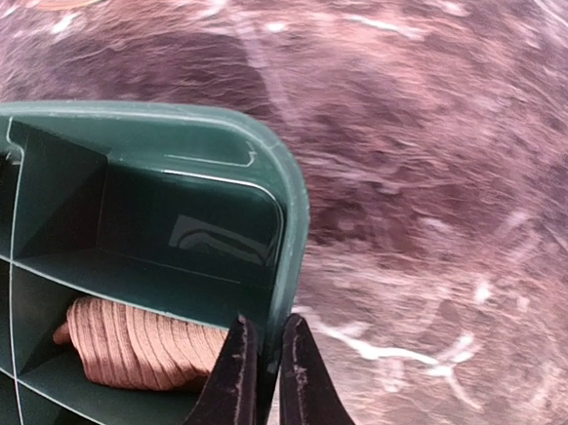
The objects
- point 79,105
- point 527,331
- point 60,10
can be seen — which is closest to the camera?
point 79,105

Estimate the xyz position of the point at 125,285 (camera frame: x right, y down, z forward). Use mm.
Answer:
(-63, 29, 121)

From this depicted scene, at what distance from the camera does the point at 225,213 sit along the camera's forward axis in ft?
0.527

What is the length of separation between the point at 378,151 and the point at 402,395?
0.132 m

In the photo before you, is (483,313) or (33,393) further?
(483,313)

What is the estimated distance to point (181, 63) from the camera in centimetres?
16.9

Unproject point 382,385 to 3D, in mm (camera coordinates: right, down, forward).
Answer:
(54, 93, 160)

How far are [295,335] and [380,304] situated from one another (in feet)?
0.344

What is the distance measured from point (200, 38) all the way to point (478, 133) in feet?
0.531

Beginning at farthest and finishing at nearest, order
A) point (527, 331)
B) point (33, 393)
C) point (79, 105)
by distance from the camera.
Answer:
point (527, 331) → point (33, 393) → point (79, 105)

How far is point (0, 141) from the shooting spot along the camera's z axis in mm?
132

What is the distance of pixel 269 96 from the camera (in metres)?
0.165

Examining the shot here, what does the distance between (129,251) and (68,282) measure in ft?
0.199

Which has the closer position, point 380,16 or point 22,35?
point 380,16

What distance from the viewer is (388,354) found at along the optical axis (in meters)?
0.160

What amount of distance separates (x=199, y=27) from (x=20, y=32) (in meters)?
0.166

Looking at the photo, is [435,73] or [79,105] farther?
[435,73]

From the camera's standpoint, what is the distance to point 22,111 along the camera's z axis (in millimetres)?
86

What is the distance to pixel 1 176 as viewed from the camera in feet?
0.559

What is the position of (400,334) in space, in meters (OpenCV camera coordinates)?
(0.061, 0.063, 0.159)

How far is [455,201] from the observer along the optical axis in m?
0.158

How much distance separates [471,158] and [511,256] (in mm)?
59

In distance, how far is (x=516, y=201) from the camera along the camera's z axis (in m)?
0.154
